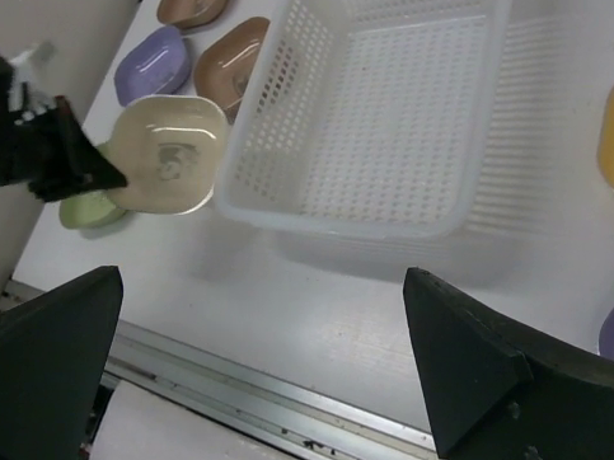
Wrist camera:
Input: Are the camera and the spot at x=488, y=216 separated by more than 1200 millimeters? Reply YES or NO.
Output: NO
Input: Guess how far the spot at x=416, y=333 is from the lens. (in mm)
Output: 140 millimeters, roughly.
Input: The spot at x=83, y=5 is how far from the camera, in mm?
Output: Around 930 millimeters.
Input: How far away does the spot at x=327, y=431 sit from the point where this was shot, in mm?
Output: 486 millimeters from the camera.
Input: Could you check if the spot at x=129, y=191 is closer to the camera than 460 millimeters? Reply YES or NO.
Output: NO
